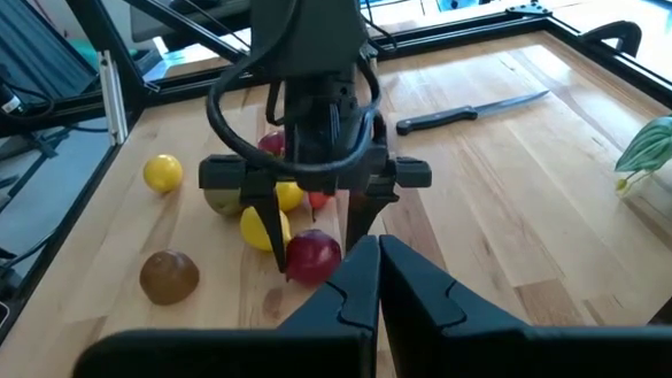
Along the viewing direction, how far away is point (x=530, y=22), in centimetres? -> 62.4 centimetres.
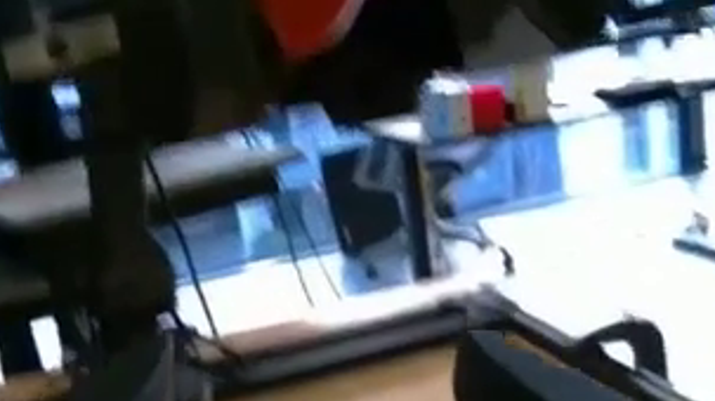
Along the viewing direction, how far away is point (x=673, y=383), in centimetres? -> 62.2 centimetres.
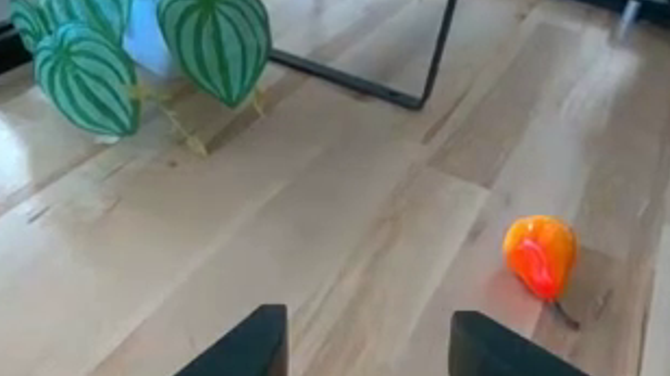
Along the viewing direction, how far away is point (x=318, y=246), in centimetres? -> 31.9 centimetres.
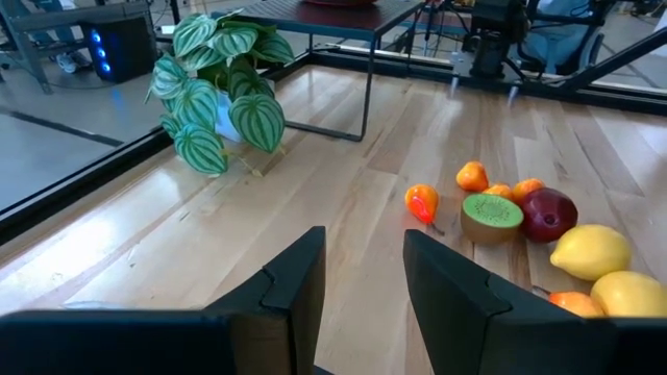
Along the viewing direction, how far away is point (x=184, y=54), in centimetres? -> 36.8 centimetres.
